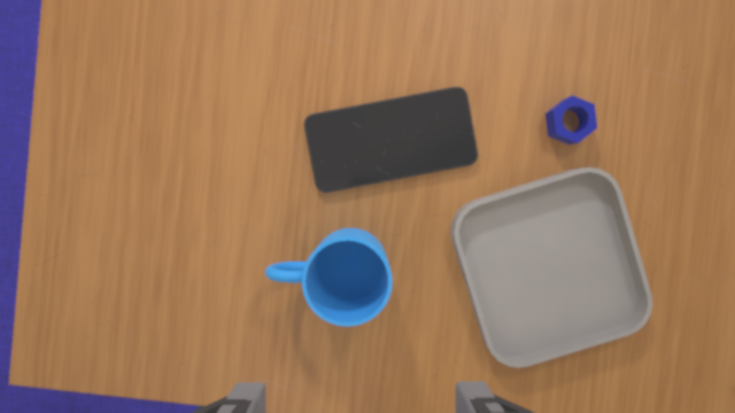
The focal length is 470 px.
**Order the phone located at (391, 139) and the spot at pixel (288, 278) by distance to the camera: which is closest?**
The spot at pixel (288, 278) is closer.

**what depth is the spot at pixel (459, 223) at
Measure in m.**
Somewhere near 0.437m.

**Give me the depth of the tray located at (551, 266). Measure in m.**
About 0.455m from the camera.

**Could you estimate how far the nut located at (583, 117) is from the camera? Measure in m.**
The camera is 0.441m from the nut located at (583, 117).

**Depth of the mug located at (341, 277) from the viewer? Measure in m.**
Its depth is about 0.454m.

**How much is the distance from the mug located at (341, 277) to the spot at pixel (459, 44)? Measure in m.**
roughly 0.252m

